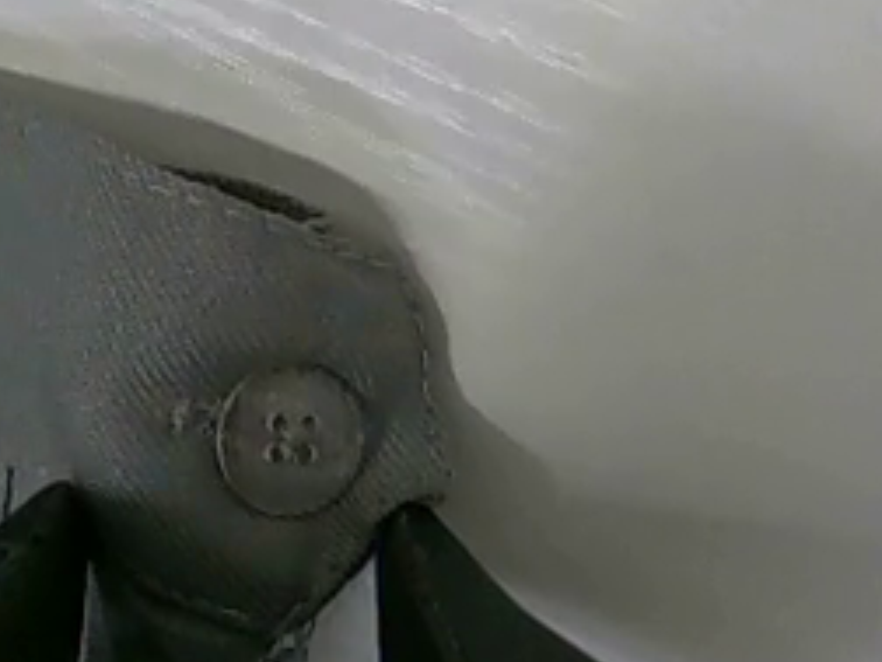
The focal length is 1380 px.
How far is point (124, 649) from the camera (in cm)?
15.2
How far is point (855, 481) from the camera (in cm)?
12.6
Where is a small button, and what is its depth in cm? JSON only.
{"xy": [295, 439], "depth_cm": 13.7}
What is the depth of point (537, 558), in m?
0.143
